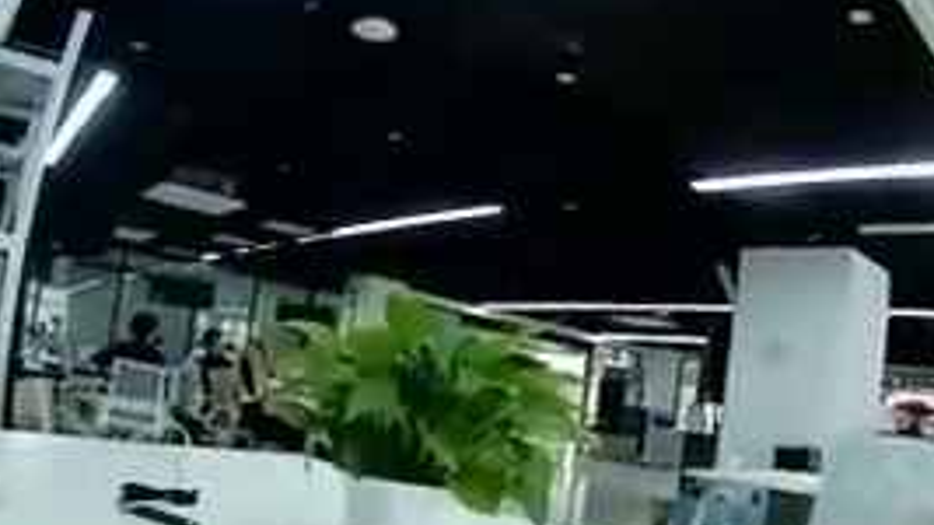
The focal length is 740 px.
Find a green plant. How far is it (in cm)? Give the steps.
Position in the image: (418, 400)
Opposite edges: (396, 480), (458, 324)
Size in the image = sqrt((458 - 396)**2 + (480 - 324)**2) = 168 px
Physical size ~ 18.9 cm
Depth = focal length * physical size / size in the image = 740 * 18.9 / 168 = 83.2 cm
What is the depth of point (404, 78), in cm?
381.5
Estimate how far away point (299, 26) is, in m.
3.332
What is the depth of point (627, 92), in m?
3.641
